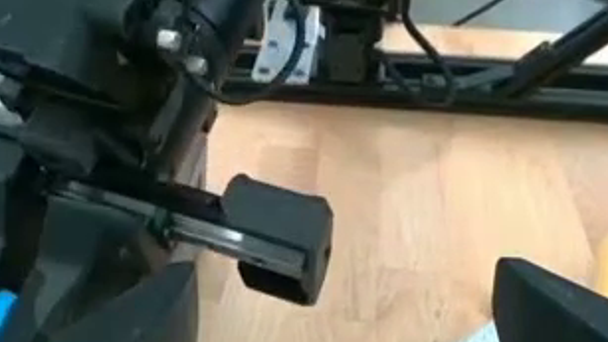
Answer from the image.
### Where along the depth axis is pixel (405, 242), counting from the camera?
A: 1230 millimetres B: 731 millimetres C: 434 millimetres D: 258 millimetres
C: 434 millimetres

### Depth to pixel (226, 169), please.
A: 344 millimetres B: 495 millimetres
B: 495 millimetres

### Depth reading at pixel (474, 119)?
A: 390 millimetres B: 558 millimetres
B: 558 millimetres

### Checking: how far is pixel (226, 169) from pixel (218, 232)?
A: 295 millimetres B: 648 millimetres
A: 295 millimetres

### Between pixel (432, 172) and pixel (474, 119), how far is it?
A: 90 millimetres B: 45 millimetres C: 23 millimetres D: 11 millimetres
A: 90 millimetres

